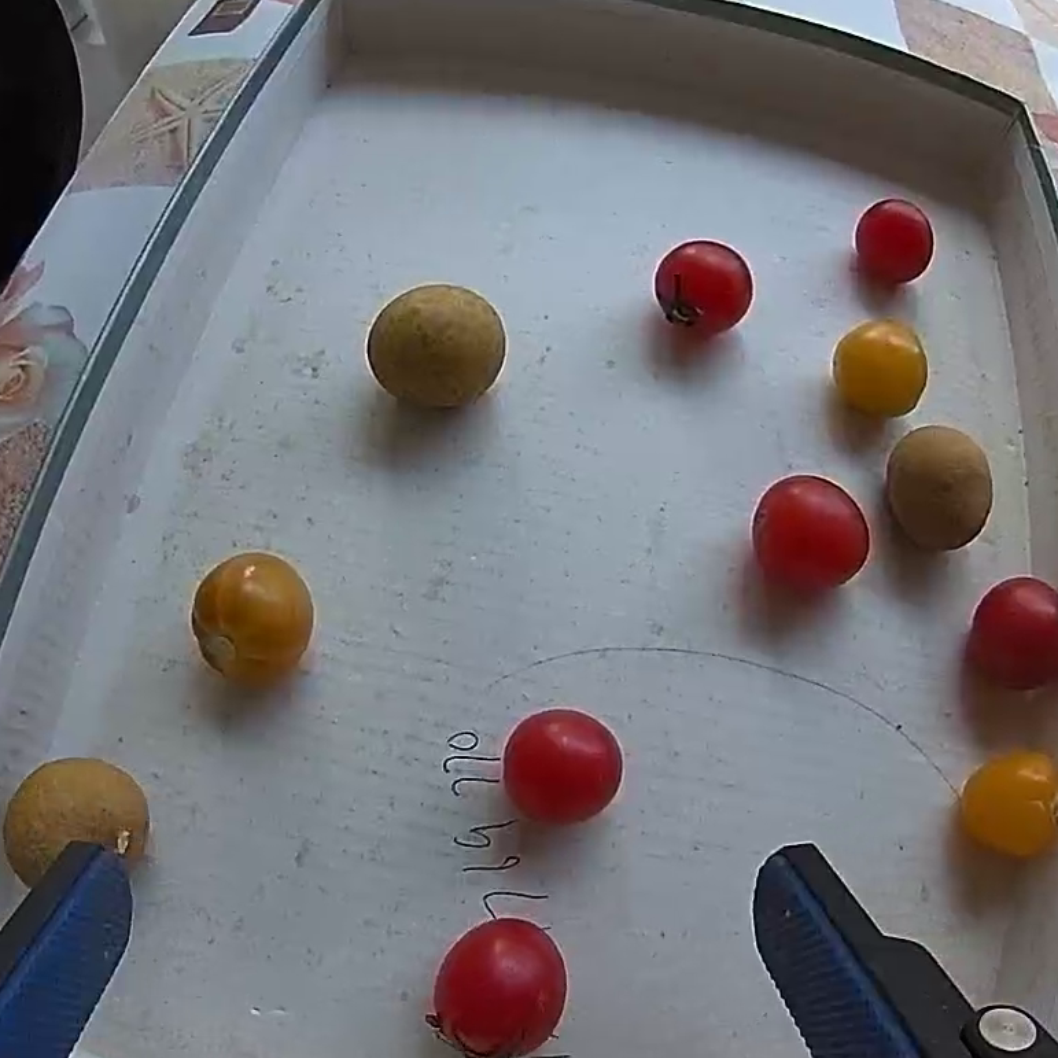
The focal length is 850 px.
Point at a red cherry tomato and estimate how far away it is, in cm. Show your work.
Pixel: (557, 759)
Edges: (504, 765), (620, 765)
Apparent size = 620 - 504 = 116 px
Physical size: about 2.0 cm
Distance from the camera = focal length * physical size / apparent size = 850 * 2.0 / 116 = 14.7 cm
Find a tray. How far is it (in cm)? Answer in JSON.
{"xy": [512, 133], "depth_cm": 20.4}
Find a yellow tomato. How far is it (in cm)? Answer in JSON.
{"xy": [1016, 796], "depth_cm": 13.1}
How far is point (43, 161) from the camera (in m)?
0.47
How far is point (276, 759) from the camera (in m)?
0.16
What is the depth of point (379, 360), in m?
0.16
